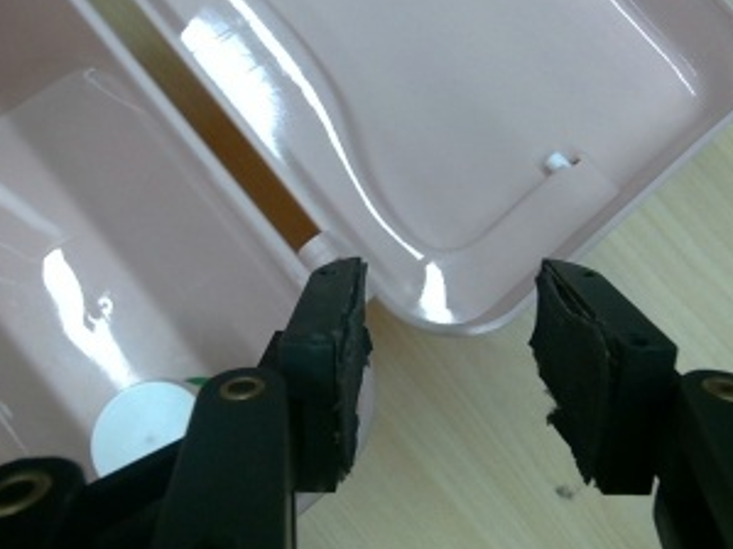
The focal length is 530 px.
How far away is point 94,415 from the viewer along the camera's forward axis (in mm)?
241

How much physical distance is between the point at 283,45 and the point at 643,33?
12.9 cm

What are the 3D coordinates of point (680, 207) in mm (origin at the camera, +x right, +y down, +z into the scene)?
(161, -35, 261)

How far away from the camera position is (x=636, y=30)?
18.4 centimetres

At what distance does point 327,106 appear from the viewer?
0.513 feet

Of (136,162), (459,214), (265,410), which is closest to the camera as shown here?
(265,410)

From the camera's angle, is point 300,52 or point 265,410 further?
point 300,52

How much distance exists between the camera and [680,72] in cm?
17.9

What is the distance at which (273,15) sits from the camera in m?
0.163

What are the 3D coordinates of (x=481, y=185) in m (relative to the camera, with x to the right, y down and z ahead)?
(0.036, -0.028, 0.164)

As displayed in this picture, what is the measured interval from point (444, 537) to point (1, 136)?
0.274m

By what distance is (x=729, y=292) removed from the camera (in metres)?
0.255

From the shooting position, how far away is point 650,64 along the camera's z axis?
181 mm

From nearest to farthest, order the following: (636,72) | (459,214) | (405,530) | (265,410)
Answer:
(265,410)
(459,214)
(636,72)
(405,530)

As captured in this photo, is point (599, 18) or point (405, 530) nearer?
point (599, 18)

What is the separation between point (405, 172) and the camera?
0.162 meters

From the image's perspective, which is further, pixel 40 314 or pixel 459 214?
pixel 40 314

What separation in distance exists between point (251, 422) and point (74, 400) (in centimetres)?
21.4

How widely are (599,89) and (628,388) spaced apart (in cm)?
14.3

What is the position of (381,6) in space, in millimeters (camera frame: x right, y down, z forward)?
(5, -90, 177)

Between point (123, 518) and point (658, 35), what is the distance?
0.212 meters

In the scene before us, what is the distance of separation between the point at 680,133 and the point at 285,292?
6.73 inches

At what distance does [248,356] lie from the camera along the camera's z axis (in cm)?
24.5
